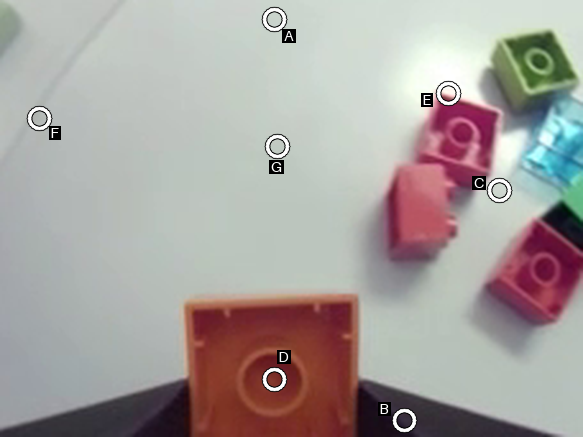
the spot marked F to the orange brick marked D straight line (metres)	0.224
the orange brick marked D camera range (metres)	0.102
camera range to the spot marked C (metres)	0.252
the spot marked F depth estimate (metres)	0.270
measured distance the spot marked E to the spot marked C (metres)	0.053
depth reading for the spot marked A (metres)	0.282
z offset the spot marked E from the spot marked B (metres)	0.193
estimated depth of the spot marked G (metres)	0.261
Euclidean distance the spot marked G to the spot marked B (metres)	0.197
